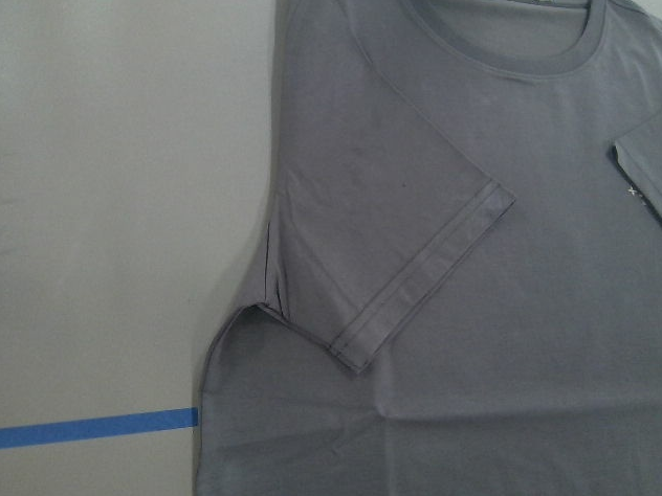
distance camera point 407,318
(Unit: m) Point 407,318 sits about 0.311 m away.
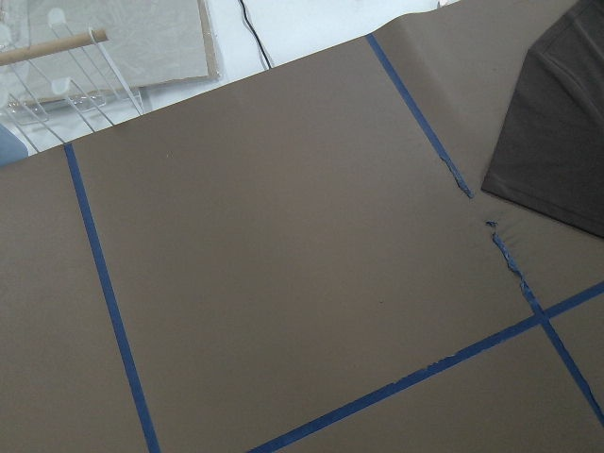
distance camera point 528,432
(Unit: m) Point 528,432 sits about 0.416 m away.
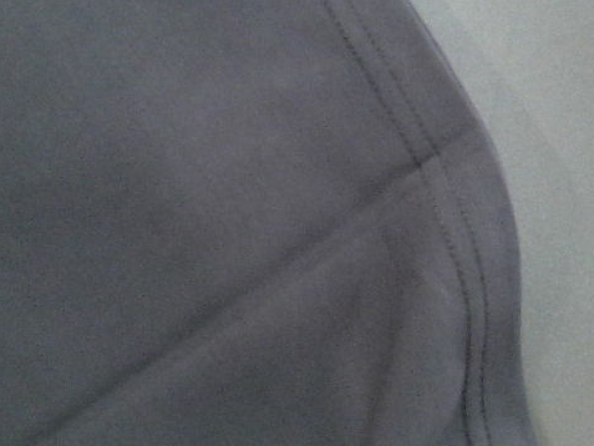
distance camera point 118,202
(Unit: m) Point 118,202 sits about 0.166 m away.
